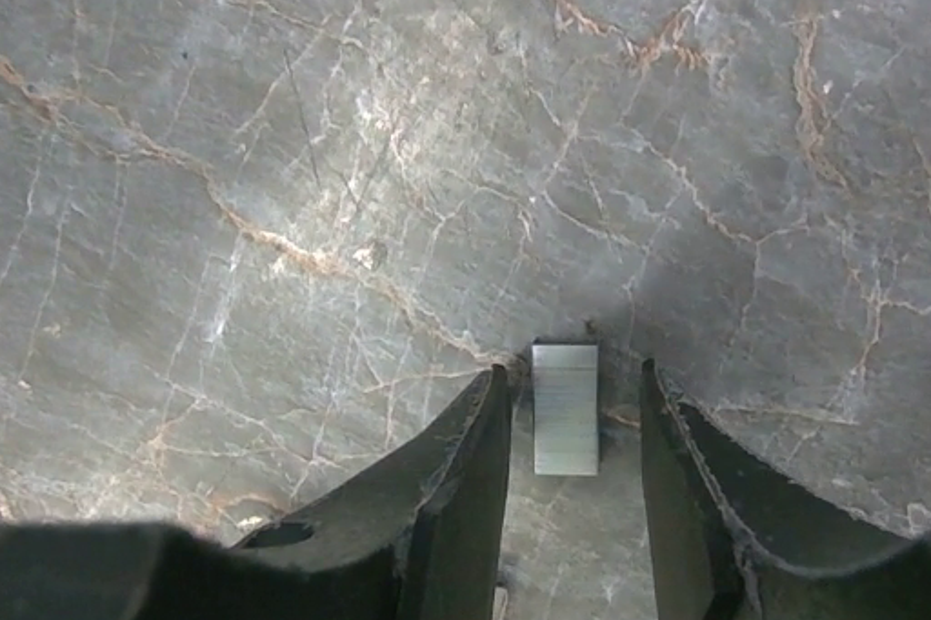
**Question:** How long is the small white box in actual size (meters)?
**Answer:** It comes to about 0.027 m.

**Question:** how wide would u say the small white box is
Answer in meters.
**Answer:** Roughly 0.012 m.

**Question:** Estimate the distance from the camera to the small white box. Answer in meters.
**Answer:** Close to 0.156 m.

